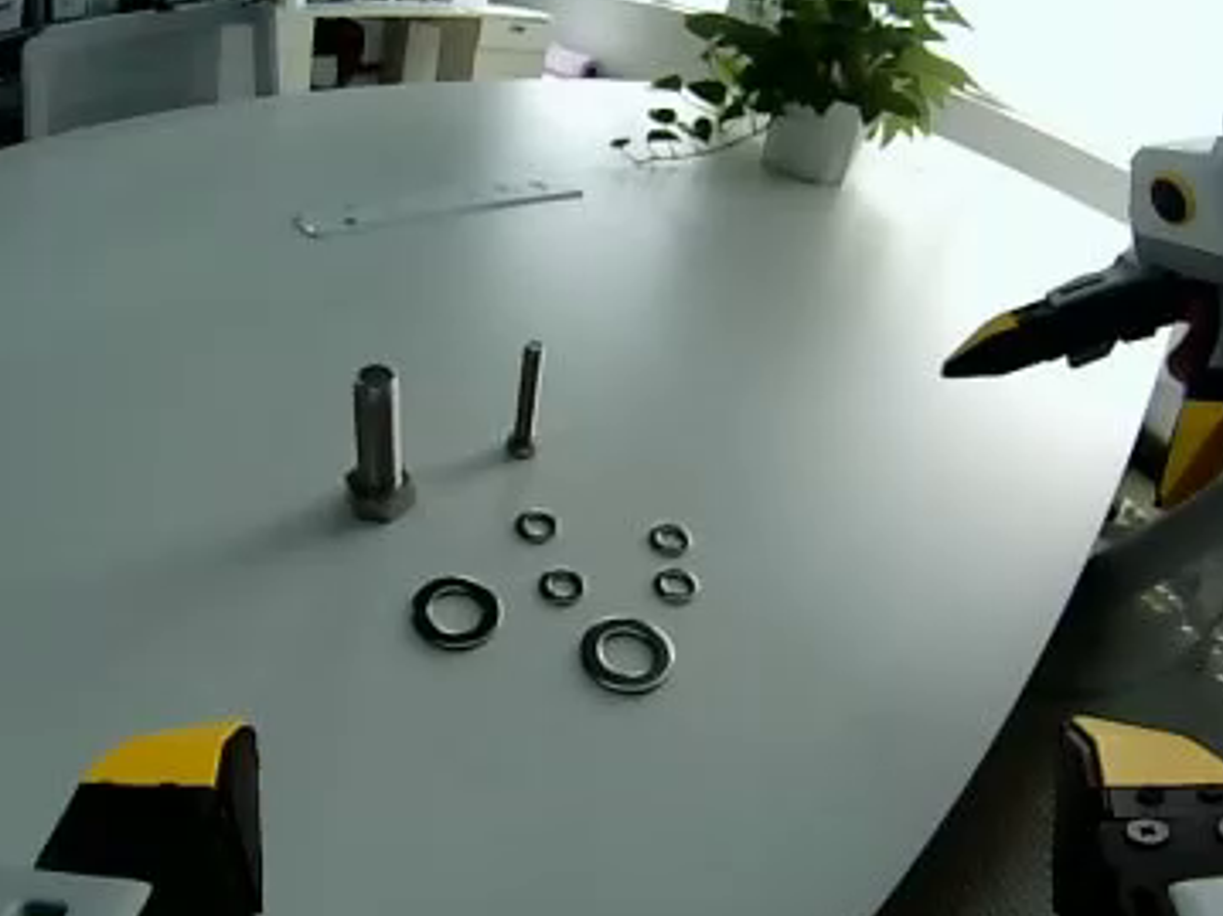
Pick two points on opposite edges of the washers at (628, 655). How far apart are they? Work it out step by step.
Physical size ≈ 3.7 cm
Opposite edges: (580, 655), (672, 655)
Size in the image = 672 - 580 = 92 px
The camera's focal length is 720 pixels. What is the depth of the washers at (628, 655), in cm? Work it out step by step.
Distance from the camera = focal length × physical size / size in the image = 720 × 3.7 / 92 = 29.0 cm
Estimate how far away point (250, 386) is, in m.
0.364
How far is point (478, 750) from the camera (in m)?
0.227
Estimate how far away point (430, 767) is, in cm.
21.7
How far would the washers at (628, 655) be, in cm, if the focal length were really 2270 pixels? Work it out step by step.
Distance from the camera = focal length × physical size / size in the image = 2270 × 3.7 / 92 = 91.3 cm
